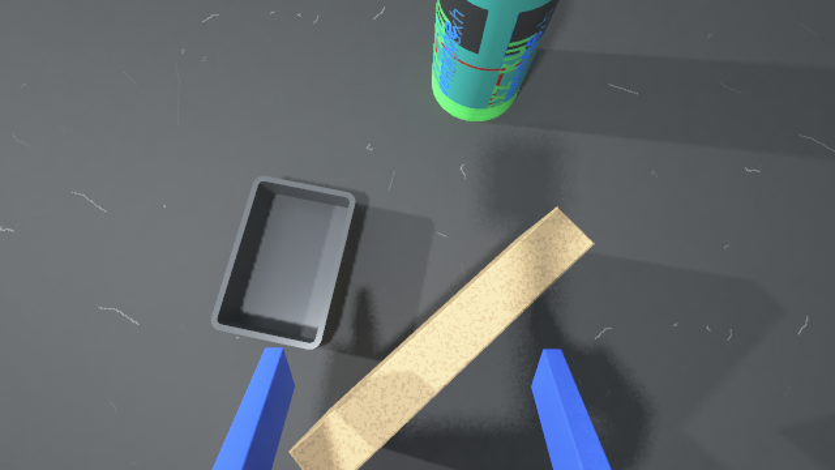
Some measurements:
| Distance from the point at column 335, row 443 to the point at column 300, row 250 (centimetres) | 11.3 cm |
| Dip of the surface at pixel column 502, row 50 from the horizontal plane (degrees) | 90 degrees |
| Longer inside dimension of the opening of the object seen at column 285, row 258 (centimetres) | 7.7 cm |
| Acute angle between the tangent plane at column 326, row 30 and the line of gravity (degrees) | 90 degrees |
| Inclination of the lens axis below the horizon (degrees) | 78 degrees |
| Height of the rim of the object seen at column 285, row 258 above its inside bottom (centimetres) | 2.2 cm |
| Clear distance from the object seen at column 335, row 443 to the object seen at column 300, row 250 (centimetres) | 2.7 cm |
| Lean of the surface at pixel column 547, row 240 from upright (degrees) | 90 degrees |
